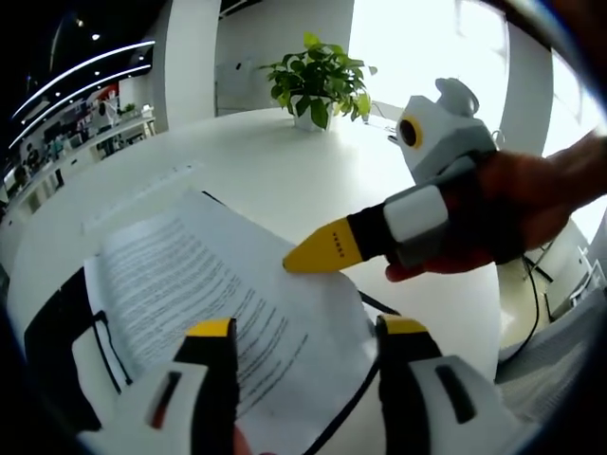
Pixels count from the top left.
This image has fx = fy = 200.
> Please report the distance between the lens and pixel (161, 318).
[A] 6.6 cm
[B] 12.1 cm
[B] 12.1 cm
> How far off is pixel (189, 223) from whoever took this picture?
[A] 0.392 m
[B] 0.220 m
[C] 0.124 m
[B] 0.220 m
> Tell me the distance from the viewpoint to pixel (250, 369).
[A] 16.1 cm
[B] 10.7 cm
[B] 10.7 cm
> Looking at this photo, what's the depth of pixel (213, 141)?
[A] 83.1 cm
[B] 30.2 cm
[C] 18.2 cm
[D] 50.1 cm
[D] 50.1 cm
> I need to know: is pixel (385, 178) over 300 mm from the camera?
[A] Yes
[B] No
[A] Yes
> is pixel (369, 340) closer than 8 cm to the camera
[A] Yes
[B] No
[B] No
